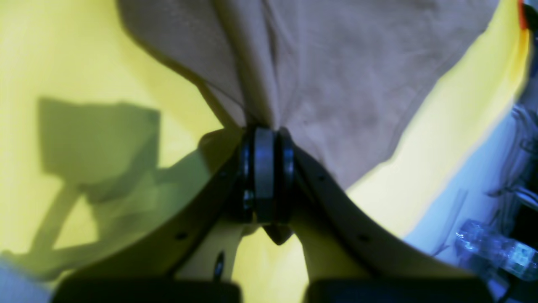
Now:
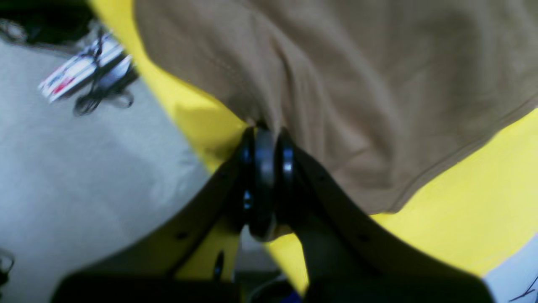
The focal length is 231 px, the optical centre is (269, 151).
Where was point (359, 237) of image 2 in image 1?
on the gripper
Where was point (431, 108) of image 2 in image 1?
[315, 151]
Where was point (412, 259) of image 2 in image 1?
on the gripper
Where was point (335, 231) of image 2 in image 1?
on the gripper
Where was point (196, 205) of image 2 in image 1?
on the gripper
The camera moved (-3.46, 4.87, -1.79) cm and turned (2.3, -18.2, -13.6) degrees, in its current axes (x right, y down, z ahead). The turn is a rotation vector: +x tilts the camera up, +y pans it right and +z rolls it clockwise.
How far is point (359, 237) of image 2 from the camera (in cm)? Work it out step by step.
In image 1: it moves with the camera, so can't triangulate
Estimated depth ≈ 5.7 cm
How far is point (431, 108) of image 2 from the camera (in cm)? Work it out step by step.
In image 1: (315, 151)
Lens distortion: small
Corrected for the turn = (315, 151) rotated by (-2.3, 18.2, 13.6) degrees = (396, 183)
Parallax in y = 183 - 108 = 75 px
Pixels from centre = 183 - 151 = 32 px
Depth = (focal length × move down - pixels from centre × move ahead) / parallax = (231 × 4.87 - 32 × (-1.79)) / 75 = (1124.97 - (-57.28)) / 75 = 1182.25 / 75 = 15.8 cm
